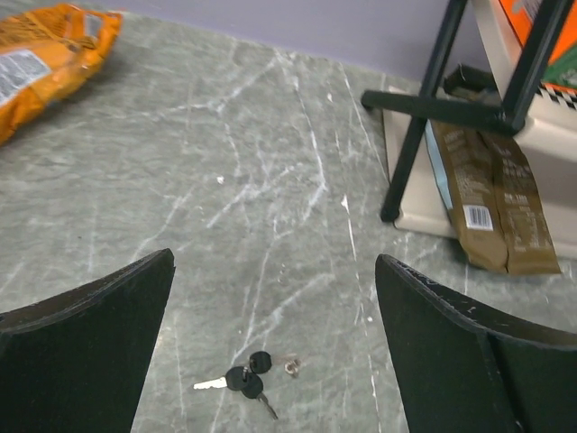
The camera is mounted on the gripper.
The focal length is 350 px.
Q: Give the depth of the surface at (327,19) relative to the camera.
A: Looking through the camera, the surface at (327,19) is about 56 centimeters away.
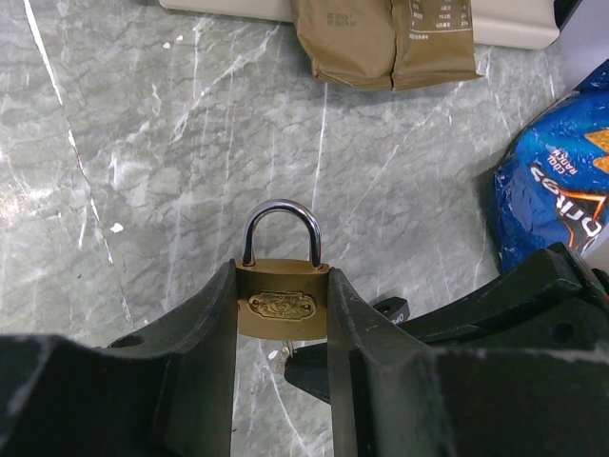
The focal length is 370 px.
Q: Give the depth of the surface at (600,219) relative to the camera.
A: Looking through the camera, the surface at (600,219) is about 42 centimeters away.
